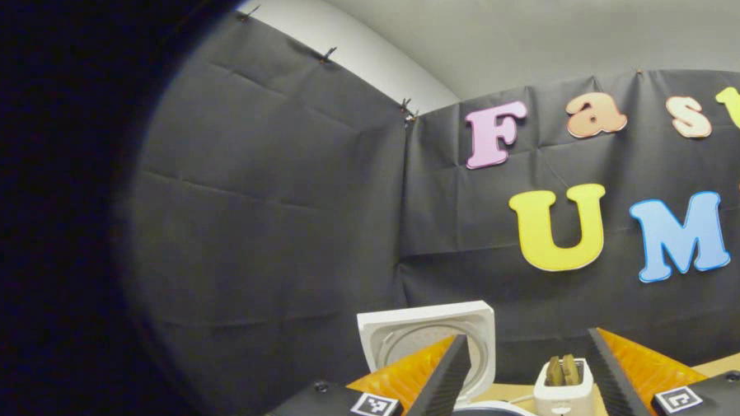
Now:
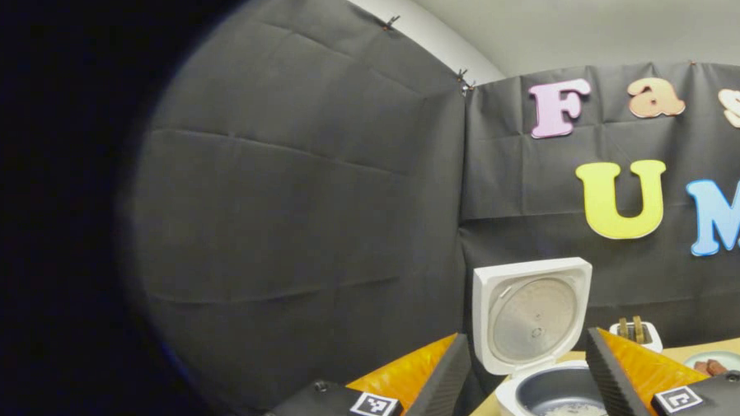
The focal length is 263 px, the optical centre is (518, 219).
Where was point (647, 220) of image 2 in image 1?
[587, 249]
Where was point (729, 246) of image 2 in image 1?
[684, 269]
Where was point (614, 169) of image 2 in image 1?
[549, 197]
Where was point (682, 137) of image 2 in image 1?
[625, 155]
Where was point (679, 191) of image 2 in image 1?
[622, 215]
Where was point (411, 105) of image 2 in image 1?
[347, 142]
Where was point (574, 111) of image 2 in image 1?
[510, 137]
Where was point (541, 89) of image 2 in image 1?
[478, 115]
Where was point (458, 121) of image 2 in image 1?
[398, 154]
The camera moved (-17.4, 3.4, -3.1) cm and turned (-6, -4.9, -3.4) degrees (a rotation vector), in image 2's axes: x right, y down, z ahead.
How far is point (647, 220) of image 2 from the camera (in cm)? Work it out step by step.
Match in image 1: (587, 249)
Lens distortion: too large to triangulate
Depth by eye ≈ 90.3 cm
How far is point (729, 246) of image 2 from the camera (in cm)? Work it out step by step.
Match in image 1: (684, 269)
Lens distortion: too large to triangulate
Depth by eye ≈ 75.9 cm
